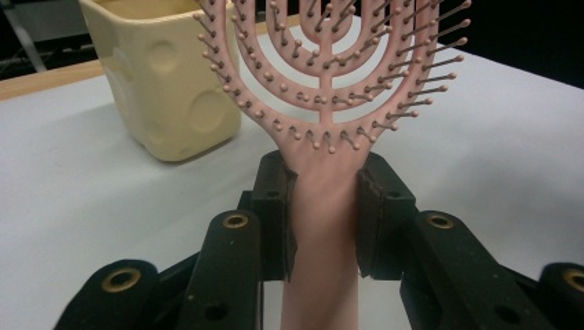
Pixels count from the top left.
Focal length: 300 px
Q: Tell me which of the spot at x=143, y=246 and the pink hairbrush seen at x=324, y=103 sits nearer to the lens.
A: The pink hairbrush seen at x=324, y=103.
Q: So how far away from us is the spot at x=331, y=245 in this picture? No need to be exact. Say it as you would aloud.
A: Four inches.
Q: Looking at this photo, is the spot at x=441, y=187 or the spot at x=28, y=35 farther from where the picture was taken?
A: The spot at x=28, y=35.
Q: For this image, determine the depth of the spot at x=351, y=275. No need to be exact. Say it as you would aloud.
A: Four inches.
Q: Under 7.6 inches from the camera, the spot at x=346, y=59? Return a boolean.
A: True
